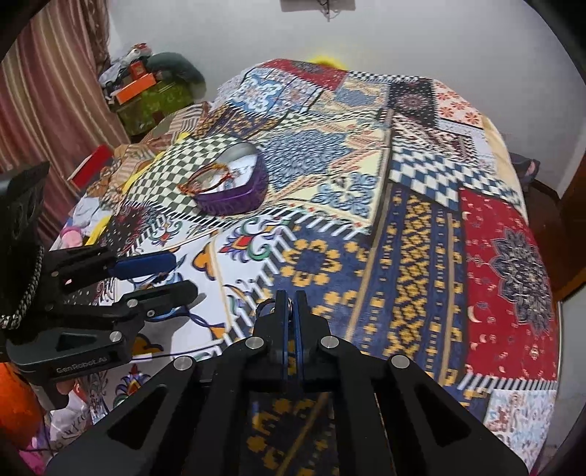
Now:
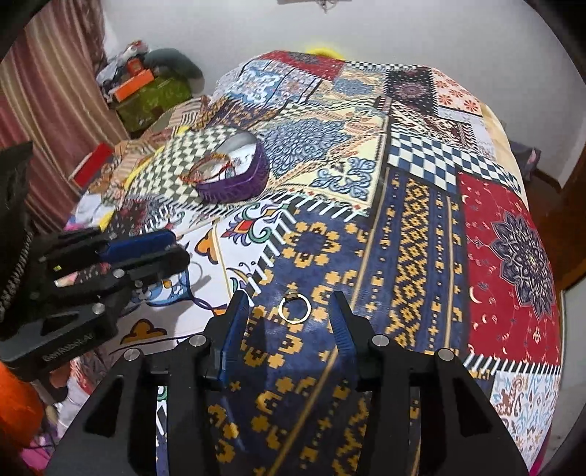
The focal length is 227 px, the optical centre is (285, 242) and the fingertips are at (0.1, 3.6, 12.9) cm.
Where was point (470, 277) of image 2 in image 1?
[470, 296]
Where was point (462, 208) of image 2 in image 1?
[463, 225]
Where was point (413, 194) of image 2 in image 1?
[414, 212]
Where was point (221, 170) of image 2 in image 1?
[220, 181]
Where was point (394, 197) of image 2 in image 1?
[395, 215]
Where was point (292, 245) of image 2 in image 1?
[291, 263]
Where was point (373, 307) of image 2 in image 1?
[373, 329]
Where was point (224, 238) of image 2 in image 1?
[222, 254]
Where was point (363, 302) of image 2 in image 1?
[362, 323]
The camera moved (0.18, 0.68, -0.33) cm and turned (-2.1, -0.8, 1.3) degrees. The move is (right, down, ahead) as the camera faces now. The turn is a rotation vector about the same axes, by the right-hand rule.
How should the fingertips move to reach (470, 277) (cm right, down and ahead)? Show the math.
Same point in image 1: (470, 296)
Lens distortion: too large to triangulate
Depth ≈ 13.1 cm
Right of the camera ≈ 14.4 cm
Down from the camera ≈ 2.7 cm
From the fingertips = (right, down, depth) - fingertips = (14.4, 2.7, 13.1) - (0.1, 3.6, 12.9) = (14.3, -0.9, 0.2) cm
Between the fingers? no
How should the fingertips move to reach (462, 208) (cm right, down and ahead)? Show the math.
Same point in image 1: (463, 225)
Lens distortion: too large to triangulate
Depth ≈ 17.2 cm
Right of the camera ≈ 17.5 cm
Down from the camera ≈ -3.4 cm
From the fingertips = (right, down, depth) - fingertips = (17.5, -3.4, 17.2) - (0.1, 3.6, 12.9) = (17.4, -7.0, 4.3) cm
Between the fingers? no
